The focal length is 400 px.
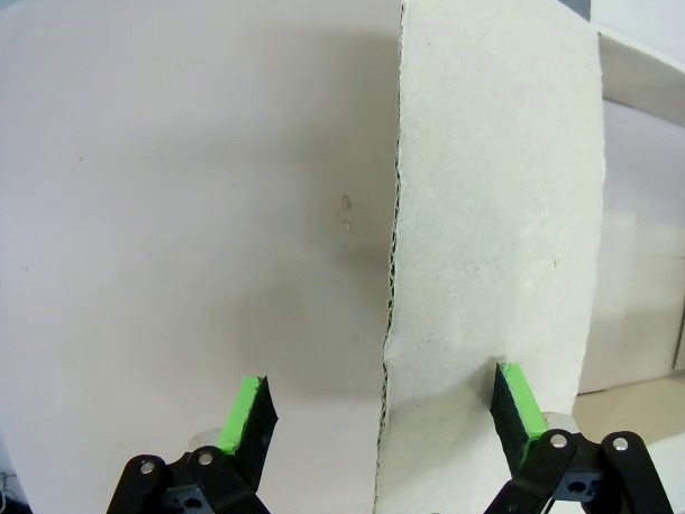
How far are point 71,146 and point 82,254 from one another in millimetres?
78

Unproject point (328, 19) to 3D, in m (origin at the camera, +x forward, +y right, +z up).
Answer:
(0.242, -0.011, 0.160)

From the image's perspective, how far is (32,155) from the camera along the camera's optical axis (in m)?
0.23

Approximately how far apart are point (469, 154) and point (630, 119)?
0.796 feet

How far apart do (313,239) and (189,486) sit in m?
0.19

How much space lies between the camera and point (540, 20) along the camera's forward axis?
0.445 feet

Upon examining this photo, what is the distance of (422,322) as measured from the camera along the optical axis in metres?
0.14

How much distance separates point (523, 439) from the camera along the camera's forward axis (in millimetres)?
103

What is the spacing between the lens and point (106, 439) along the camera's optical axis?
266 mm

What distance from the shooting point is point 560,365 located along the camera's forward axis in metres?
0.16

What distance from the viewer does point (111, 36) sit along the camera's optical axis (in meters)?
0.23

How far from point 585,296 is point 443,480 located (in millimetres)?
102

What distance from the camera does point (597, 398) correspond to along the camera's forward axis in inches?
11.13

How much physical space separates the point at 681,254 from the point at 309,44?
36.4 cm

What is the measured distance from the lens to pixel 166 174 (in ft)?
0.81

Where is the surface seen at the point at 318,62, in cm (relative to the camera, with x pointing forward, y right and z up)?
(24.6, -1.7, 12.8)

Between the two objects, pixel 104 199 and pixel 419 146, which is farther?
pixel 104 199

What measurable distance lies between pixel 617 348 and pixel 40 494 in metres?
0.56

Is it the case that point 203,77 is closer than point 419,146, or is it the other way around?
point 419,146

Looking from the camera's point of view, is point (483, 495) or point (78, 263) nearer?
point (483, 495)

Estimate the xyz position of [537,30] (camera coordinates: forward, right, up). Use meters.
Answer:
(0.136, 0.079, 0.094)
